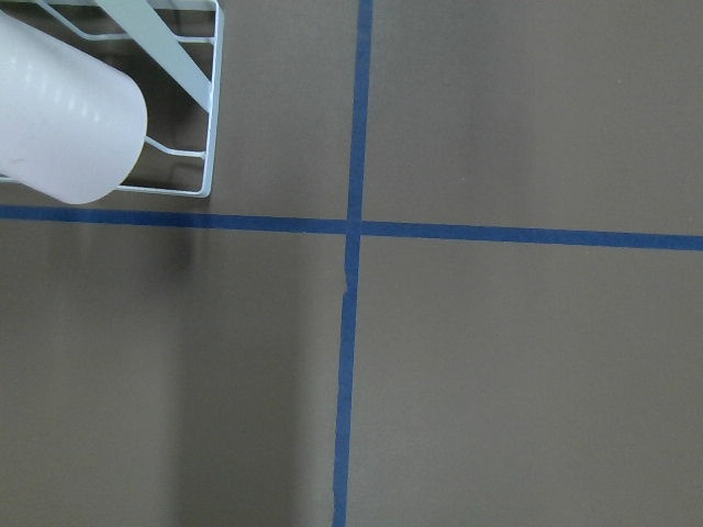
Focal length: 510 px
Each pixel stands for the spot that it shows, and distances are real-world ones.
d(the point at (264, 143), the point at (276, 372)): 6.2 inches
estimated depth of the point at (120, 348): 13.8 inches
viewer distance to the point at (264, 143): 13.7 inches
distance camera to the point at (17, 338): 13.9 inches
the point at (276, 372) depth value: 13.7 inches
